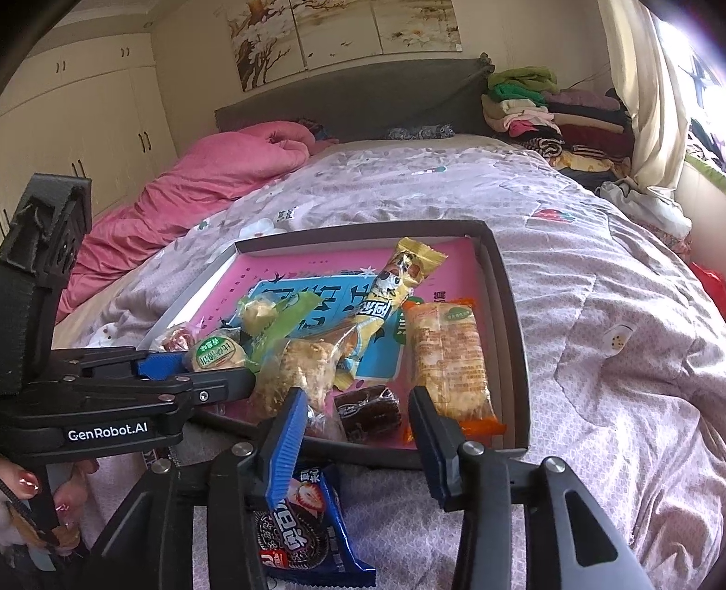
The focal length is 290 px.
Tell me which of the pink duvet seen at x=201, y=182 and the long yellow wafer packet seen at x=396, y=284 is more distant from the lens. pink duvet
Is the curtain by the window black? No, the curtain by the window is cream-coloured.
Could you work out the distance between the pink duvet seen at x=201, y=182 and the blue cookie packet seen at x=308, y=534 (cm)? Digits only. 82.4
Estimate the depth separation of the point at x=370, y=116 relative to the lilac flowered quilt seen at x=595, y=321. Give it in cm. Digits only. 155.0
What's the range from the camera to the blue cookie packet seen at x=308, y=534 (cm)? Digits only. 9.3
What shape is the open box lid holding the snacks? Rectangular
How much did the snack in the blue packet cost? Can't tell from the photo
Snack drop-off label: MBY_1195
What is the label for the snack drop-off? MBY_1195
